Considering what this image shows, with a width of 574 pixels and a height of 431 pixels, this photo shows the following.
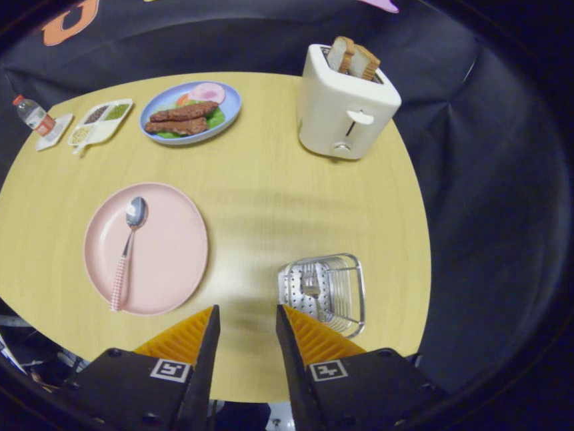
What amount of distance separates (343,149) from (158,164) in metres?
0.311

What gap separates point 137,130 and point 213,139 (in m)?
0.177

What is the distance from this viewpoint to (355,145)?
1.049ft

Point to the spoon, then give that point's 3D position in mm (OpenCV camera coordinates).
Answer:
[129,246], at (-227, 53, 250)

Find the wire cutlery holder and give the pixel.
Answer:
(349, 266)

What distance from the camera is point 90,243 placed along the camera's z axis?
219 millimetres

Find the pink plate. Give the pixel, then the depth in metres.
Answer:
[173,246], 0.264 metres

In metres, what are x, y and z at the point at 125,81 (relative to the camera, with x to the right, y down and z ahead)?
(-0.504, -0.521, 0.406)

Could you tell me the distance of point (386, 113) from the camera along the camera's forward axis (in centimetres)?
24.1

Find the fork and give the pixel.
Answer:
[312, 281]

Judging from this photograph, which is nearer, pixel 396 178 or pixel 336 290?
pixel 336 290

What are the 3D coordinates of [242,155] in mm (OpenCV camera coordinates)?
(-73, -118, 345)

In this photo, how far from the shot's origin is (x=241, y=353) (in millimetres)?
227

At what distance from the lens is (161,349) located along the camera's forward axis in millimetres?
71

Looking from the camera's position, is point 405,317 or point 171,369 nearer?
point 171,369

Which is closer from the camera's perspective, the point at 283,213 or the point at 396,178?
the point at 283,213

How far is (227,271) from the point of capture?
27.0cm

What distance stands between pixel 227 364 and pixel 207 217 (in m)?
0.250

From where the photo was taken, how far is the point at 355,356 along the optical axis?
7.2 centimetres

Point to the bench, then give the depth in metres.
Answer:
(263, 193), 0.326 metres

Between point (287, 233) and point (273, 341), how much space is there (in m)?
0.177

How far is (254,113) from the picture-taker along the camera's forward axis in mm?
381
